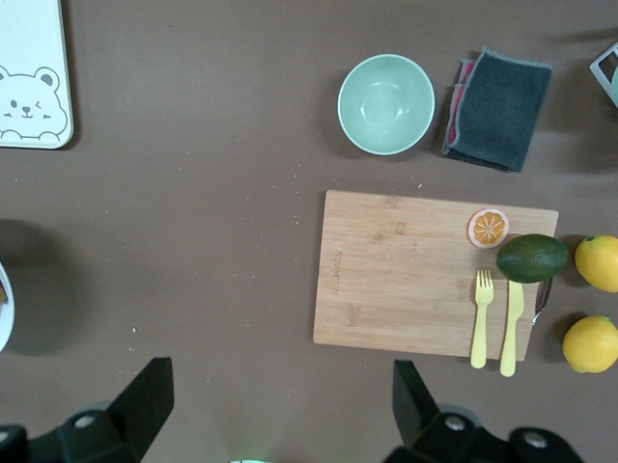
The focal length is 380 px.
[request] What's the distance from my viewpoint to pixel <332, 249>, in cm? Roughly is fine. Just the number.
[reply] 54
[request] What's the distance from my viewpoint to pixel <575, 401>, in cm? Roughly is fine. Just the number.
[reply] 59
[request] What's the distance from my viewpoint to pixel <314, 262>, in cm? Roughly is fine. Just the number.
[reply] 56
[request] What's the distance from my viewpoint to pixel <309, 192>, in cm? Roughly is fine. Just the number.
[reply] 54
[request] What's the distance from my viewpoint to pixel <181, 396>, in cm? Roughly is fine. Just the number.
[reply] 63
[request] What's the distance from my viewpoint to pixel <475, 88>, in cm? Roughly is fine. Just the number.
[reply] 48
